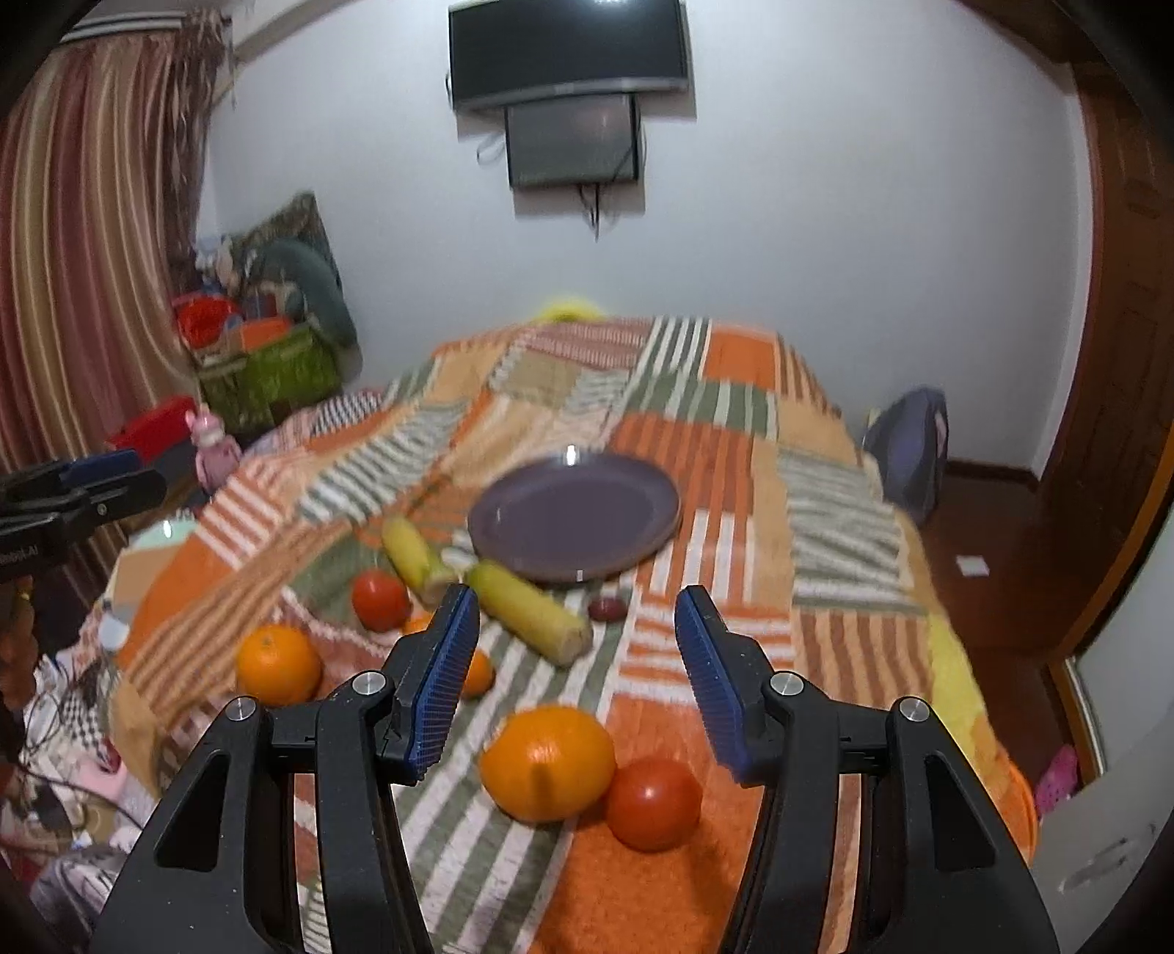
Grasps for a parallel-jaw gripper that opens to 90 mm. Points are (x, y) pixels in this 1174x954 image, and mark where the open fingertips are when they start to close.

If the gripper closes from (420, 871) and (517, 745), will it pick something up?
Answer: No

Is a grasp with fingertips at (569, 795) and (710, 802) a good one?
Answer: No

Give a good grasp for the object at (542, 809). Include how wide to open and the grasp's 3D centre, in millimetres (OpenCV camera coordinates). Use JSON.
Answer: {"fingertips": [[577, 843], [610, 718]], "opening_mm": 75, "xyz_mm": [11, 145, 192]}

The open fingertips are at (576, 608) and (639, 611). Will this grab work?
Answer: Yes

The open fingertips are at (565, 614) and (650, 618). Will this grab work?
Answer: No

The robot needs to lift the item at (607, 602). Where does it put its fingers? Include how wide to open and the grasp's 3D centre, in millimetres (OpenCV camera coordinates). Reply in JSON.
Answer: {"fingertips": [[605, 594], [610, 630]], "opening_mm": 36, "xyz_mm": [24, 89, 314]}

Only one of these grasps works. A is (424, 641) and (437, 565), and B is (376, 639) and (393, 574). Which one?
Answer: B

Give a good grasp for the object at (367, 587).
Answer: [[371, 644], [389, 570]]

